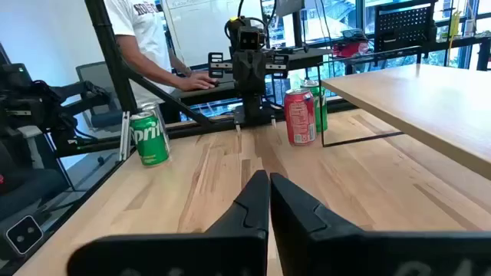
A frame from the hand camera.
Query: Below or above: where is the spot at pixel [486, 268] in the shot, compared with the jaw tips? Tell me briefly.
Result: In the shot, the spot at pixel [486, 268] is below the jaw tips.
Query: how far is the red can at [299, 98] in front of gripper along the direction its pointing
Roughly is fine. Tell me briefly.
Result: Roughly 17 inches ahead of the tips.
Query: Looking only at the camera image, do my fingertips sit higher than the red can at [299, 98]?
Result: No.
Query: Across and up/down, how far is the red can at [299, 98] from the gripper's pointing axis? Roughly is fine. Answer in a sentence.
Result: Move 4 inches right and 2 inches down.
